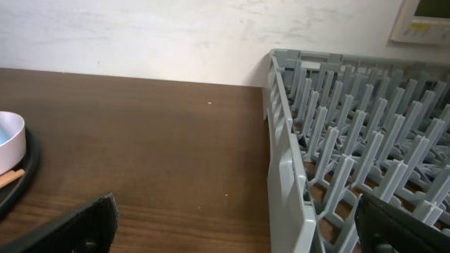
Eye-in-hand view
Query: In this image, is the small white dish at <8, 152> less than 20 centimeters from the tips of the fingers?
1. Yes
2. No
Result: 2
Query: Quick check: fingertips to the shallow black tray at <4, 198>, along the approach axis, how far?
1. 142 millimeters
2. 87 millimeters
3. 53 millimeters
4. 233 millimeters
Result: 1
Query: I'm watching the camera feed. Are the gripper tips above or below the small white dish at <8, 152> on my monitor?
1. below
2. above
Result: 1
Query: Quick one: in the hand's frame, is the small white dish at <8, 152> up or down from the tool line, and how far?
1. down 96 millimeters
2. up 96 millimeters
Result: 1
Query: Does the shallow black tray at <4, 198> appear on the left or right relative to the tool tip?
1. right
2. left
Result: 2
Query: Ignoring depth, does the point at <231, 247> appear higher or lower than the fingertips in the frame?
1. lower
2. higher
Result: 1
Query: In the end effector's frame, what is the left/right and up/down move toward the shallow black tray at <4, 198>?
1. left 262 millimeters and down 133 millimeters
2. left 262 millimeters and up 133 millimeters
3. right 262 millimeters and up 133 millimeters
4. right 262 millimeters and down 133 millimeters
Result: 1
